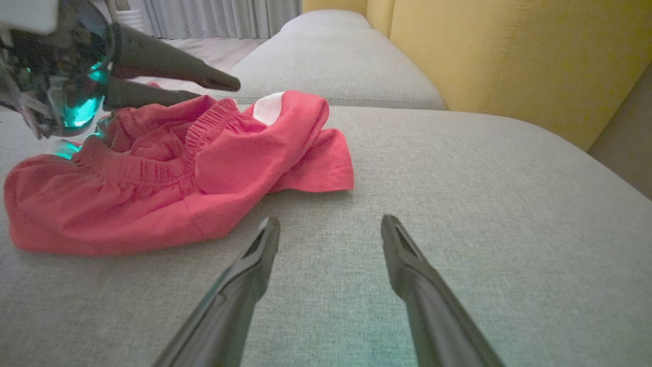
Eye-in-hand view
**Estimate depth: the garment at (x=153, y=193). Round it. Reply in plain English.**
Somewhere near 16cm.

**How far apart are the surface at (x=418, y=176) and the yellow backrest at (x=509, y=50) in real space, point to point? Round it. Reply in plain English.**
Around 41cm, point to point.

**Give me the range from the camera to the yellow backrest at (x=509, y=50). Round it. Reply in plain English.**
Roughly 44cm from the viewpoint.

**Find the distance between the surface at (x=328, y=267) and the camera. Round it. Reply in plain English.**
About 16cm.

